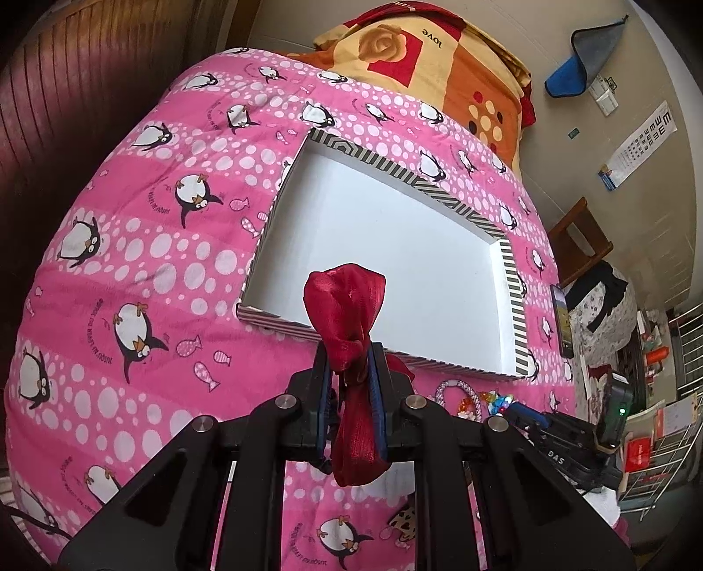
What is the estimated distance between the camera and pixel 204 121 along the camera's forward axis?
246 mm

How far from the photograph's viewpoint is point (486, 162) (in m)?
0.463

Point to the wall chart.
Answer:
[637,146]

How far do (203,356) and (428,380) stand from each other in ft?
0.672

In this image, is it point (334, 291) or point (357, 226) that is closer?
point (334, 291)

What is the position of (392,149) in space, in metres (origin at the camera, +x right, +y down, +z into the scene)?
(0.067, -0.209, 0.367)

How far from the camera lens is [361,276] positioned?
13.1 centimetres

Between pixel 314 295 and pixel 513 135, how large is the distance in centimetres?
71.3

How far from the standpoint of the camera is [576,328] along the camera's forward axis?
108.2 centimetres

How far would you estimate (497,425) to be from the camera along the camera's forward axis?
64mm

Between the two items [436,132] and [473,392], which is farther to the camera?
[436,132]

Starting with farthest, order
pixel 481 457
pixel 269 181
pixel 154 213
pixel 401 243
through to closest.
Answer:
pixel 401 243 → pixel 269 181 → pixel 154 213 → pixel 481 457

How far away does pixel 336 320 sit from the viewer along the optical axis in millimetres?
105

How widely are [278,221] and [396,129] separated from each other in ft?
0.922

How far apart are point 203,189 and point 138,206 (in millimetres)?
67

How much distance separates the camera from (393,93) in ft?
1.304

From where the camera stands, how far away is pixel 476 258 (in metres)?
0.364

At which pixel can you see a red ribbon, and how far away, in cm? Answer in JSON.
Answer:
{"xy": [346, 308], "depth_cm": 11.2}

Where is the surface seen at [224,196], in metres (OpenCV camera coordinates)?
(-0.117, -0.087, 0.228)
